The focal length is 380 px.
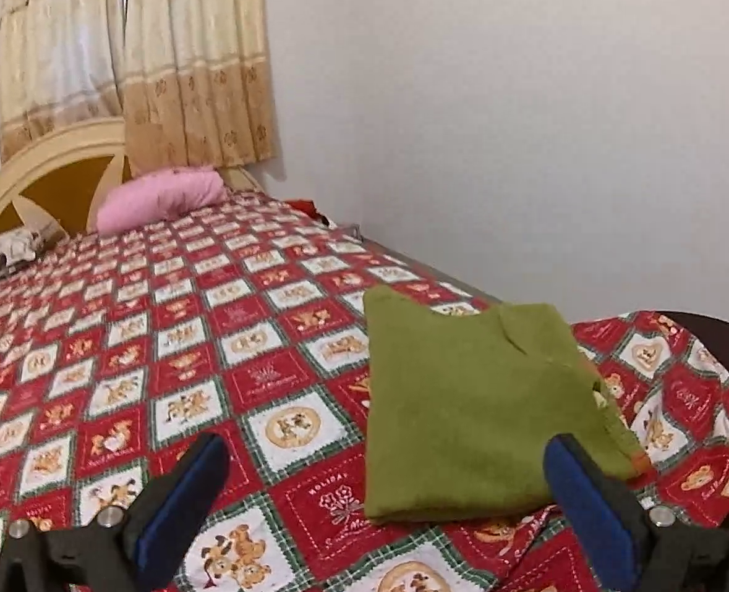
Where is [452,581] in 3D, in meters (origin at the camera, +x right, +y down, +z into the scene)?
(0.053, 0.176, 0.181)

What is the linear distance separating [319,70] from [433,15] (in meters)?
0.793

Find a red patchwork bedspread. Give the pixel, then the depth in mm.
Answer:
(147,370), 421 mm

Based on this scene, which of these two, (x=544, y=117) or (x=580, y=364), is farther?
(x=544, y=117)

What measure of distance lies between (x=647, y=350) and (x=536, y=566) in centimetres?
30.9

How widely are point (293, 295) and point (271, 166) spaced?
1.567m

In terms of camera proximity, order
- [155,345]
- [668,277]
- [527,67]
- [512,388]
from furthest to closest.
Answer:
[527,67] → [668,277] → [155,345] → [512,388]

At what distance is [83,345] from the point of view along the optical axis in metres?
0.489

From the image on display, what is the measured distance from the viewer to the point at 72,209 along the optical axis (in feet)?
4.515

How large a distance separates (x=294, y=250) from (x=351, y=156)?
5.121 ft

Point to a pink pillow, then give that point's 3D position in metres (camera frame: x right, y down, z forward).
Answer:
[159, 198], at (-0.748, -0.369, 1.216)

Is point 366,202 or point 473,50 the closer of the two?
point 473,50

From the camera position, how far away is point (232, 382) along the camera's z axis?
1.258ft

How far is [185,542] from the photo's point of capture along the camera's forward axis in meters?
0.071

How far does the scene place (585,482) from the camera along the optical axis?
74 mm

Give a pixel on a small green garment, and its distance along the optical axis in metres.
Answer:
(473, 413), 0.258 metres

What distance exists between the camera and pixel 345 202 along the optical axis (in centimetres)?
222.8

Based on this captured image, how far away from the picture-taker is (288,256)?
73.6 centimetres

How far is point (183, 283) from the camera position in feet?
2.153

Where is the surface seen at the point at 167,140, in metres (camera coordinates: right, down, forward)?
(-0.933, -0.751, 1.518)
